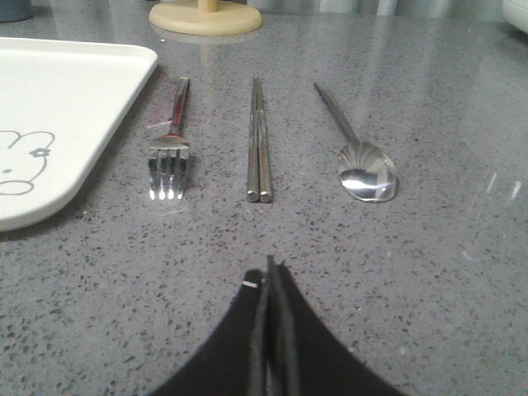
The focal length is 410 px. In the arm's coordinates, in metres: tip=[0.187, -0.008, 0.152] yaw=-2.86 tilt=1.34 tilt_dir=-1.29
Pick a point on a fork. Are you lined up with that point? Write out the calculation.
Fork: at (168, 157)
Going straight down, the gripper lands at: (271, 388)
Offset right in the picture: about -0.060 m
Offset up in the picture: about 0.135 m
Picture right, in the arm's axes = (cos(yaw), sin(yaw)) = (cos(-2.86), sin(-2.86)) = (-0.961, -0.278)
Picture up, in the arm's axes = (-sin(yaw), cos(yaw)) = (0.278, -0.961)
Move = offset right * picture right + offset up * picture up = -0.060 * (-0.961, -0.278) + 0.135 * (0.278, -0.961) = (0.095, -0.113) m
New position = tip + move = (0.187, -0.008) + (0.095, -0.113) = (0.282, -0.121) m
Length of the move = sqrt(0.095^2 + (-0.113)^2) = 0.148 m
Lined up (within 0.02 m)? 0.148 >= 0.02, so no
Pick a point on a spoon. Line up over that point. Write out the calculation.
Spoon: at (362, 168)
Going straight down, the gripper lands at: (271, 388)
Offset right in the picture: about 0.061 m
Offset up in the picture: about 0.145 m
Picture right, in the arm's axes = (cos(yaw), sin(yaw)) = (cos(-2.86), sin(-2.86)) = (-0.961, -0.278)
Picture up, in the arm's axes = (-sin(yaw), cos(yaw)) = (0.278, -0.961)
Move = offset right * picture right + offset up * picture up = 0.061 * (-0.961, -0.278) + 0.145 * (0.278, -0.961) = (-0.018, -0.156) m
New position = tip + move = (0.187, -0.008) + (-0.018, -0.156) = (0.169, -0.164) m
Length of the move = sqrt((-0.018)^2 + (-0.156)^2) = 0.157 m
Lined up to begin with (within 0.02 m)? 0.157 >= 0.02, so no
